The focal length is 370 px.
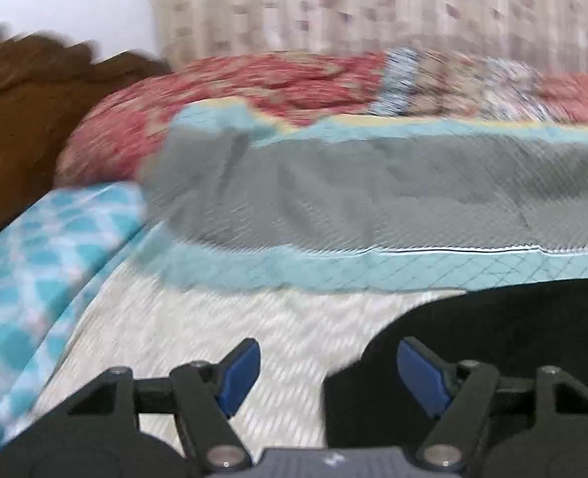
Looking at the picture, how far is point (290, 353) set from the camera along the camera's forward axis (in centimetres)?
35.4

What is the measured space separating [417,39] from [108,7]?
102.0 centimetres

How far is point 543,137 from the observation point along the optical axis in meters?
0.492

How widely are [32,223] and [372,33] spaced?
1088 mm

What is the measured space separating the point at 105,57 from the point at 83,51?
0.467 ft

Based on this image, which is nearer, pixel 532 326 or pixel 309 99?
pixel 532 326

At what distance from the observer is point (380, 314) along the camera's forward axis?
0.370m

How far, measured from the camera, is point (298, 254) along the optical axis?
0.509m

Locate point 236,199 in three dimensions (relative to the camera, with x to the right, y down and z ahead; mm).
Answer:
(-96, -66, 611)

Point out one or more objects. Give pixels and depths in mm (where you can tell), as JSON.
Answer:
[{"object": "grey quilt", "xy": [374, 198], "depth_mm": 561}, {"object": "black pants", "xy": [546, 346]}]

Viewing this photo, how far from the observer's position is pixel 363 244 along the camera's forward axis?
0.496 meters

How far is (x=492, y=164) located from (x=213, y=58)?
89.1 cm

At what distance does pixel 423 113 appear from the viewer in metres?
0.681

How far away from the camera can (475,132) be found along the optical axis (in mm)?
535

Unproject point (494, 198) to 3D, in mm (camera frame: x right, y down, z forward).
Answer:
(307, -67, 507)

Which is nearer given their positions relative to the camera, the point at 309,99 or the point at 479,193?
the point at 479,193

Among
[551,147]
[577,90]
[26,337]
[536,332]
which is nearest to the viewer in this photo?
[536,332]

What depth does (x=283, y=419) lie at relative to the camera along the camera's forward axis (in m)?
0.282
